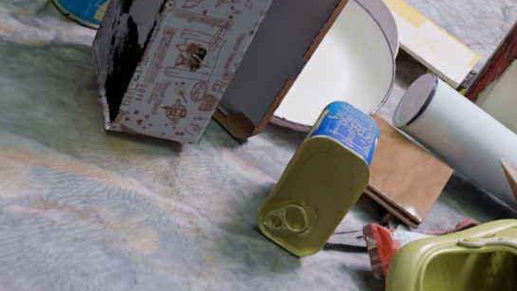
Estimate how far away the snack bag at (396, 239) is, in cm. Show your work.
Edge pixels: (377, 278), (444, 231)
Actual size ≈ 6.8 cm
Size in the image = √((444 − 377)² + (278 − 231)²) = 82 px
Focal length ≈ 870 px
Depth = focal length × actual size ÷ size in the image = 870 × 6.8 ÷ 82 = 72.1 cm
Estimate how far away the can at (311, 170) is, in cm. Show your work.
Edge pixels: (368, 114), (281, 247)
Actual size ≈ 12.6 cm
Size in the image = √((368 − 281)² + (247 − 114)²) = 159 px
Depth = focal length × actual size ÷ size in the image = 870 × 12.6 ÷ 159 = 68.9 cm
